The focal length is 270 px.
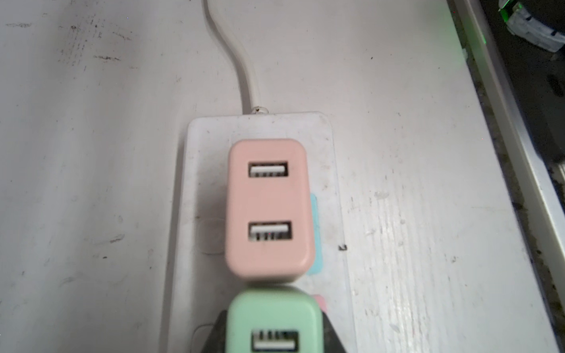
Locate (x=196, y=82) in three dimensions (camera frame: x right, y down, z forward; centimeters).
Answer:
(-6.1, -6.2, 18.5)

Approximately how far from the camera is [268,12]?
0.204m

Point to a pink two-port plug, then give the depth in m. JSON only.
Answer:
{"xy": [267, 210], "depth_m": 0.079}

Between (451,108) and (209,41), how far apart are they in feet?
0.571

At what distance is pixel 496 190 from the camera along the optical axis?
16.2 centimetres

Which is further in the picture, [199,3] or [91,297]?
[199,3]

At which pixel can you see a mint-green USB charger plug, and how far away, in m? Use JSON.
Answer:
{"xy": [271, 317], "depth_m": 0.070}

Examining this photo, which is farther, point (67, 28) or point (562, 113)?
point (67, 28)

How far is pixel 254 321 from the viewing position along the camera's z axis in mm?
69

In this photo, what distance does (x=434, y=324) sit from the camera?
14.0 centimetres

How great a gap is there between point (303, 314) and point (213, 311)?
59 millimetres

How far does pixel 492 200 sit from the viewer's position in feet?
0.526

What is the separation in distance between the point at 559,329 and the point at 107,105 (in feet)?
0.969

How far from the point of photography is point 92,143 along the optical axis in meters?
0.170

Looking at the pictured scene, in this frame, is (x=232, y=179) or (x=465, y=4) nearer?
(x=232, y=179)

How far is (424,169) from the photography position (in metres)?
0.166

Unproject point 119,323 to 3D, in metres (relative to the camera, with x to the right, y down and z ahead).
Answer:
(-0.086, 0.072, 0.139)

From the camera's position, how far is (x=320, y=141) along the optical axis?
0.138 m

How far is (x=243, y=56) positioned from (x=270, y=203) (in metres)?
0.142
